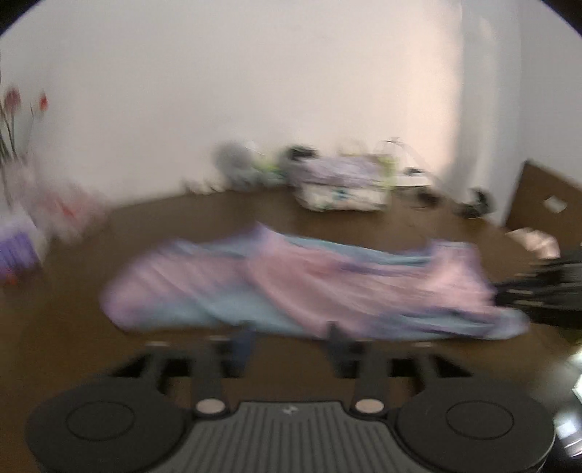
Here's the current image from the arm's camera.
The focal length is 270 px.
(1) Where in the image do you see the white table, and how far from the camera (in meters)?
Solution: Not found
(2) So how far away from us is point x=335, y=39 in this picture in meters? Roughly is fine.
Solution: 0.56 m
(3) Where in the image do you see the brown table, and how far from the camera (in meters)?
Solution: x=73, y=328, 0.26 m
